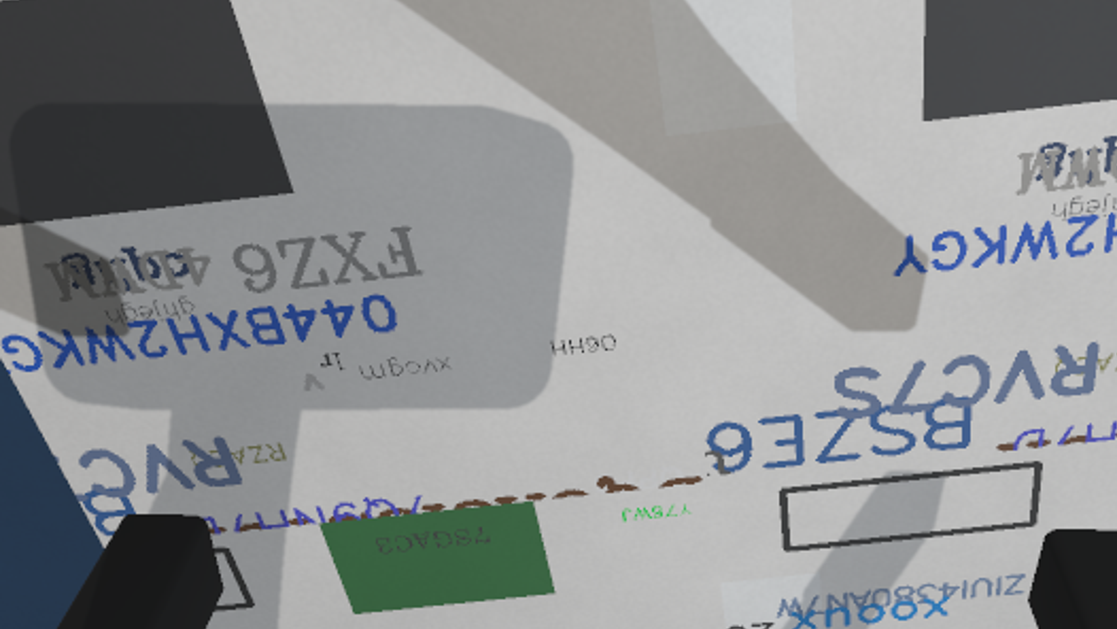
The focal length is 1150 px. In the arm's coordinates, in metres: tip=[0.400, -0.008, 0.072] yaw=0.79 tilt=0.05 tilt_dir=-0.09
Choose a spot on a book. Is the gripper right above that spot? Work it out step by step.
Book: at (612, 281)
Spot straight below the gripper: (628, 371)
Error right in the picture ≈ -0.003 m
Error up in the picture ≈ 0.014 m
Picture right, in the arm's axes = (cos(yaw), sin(yaw)) = (cos(0.79), sin(0.79)) = (0.704, 0.710)
Picture up, in the arm's axes = (-sin(yaw), cos(yaw)) = (-0.710, 0.704)
Move = error right × picture right + error up × picture up = -0.003 × (0.704, 0.710) + 0.014 × (-0.710, 0.704) = (-0.012, 0.008) m
Goal = tip + move = (0.400, -0.008) + (-0.012, 0.008) = (0.388, 0.000) m
Length of the move = √((-0.012)² + 0.008²) = 0.014 m
Lined up (within 0.02 m)? 0.014 < 0.02, so yes
